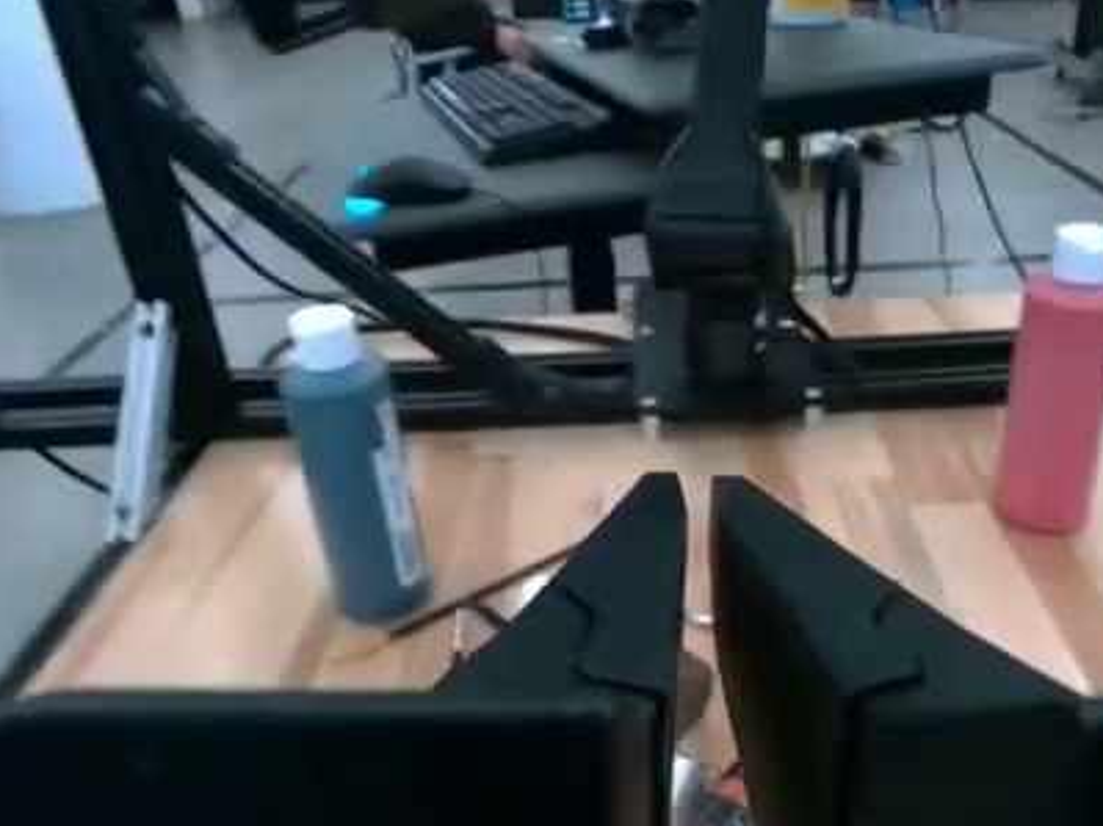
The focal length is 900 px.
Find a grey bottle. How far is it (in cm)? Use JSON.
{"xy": [338, 371], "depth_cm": 40.2}
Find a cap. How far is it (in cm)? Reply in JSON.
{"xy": [1087, 244], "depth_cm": 42.8}
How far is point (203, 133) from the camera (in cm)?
53.4
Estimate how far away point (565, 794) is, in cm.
3.5
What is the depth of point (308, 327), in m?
0.399
